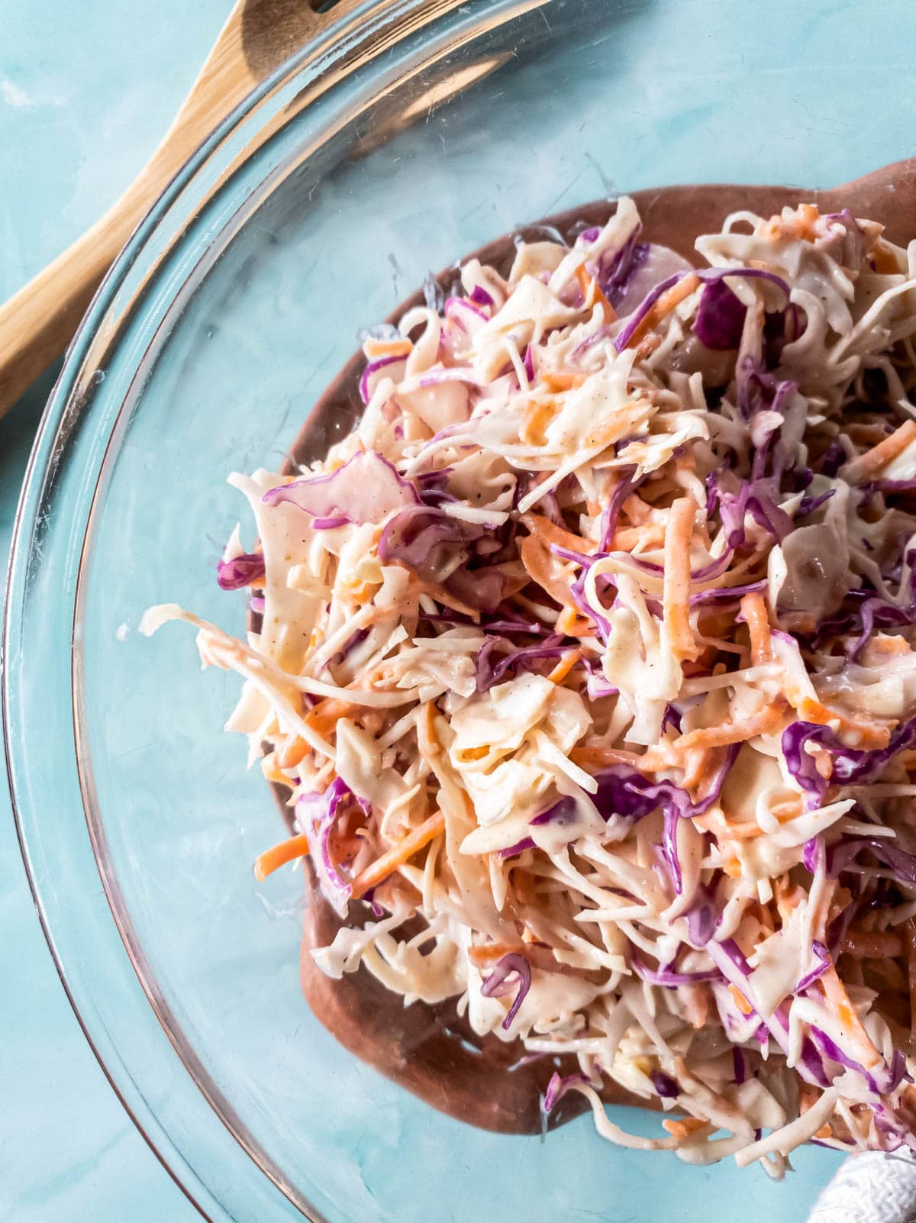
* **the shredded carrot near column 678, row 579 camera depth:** 13.6 inches
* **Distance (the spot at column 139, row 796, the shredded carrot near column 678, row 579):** 7.5 inches
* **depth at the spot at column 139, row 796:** 17.9 inches
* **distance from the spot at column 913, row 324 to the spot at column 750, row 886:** 6.2 inches
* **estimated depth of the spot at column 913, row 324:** 16.0 inches
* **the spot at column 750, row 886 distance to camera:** 14.1 inches
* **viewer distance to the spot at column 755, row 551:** 14.3 inches
